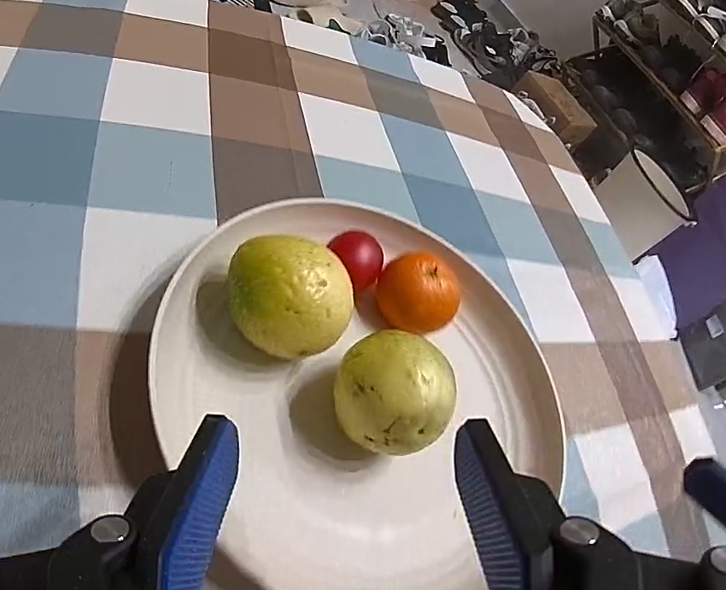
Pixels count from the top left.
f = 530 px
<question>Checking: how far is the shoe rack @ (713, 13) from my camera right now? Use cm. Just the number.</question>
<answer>123.2</answer>
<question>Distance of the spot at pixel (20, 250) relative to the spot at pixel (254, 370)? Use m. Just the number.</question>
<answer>0.133</answer>
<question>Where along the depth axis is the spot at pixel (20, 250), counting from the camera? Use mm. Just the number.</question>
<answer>218</answer>
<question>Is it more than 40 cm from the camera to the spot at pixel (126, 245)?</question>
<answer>nope</answer>
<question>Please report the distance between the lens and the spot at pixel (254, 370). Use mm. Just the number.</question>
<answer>243</answer>
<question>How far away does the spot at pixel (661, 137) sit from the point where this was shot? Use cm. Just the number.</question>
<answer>157.9</answer>
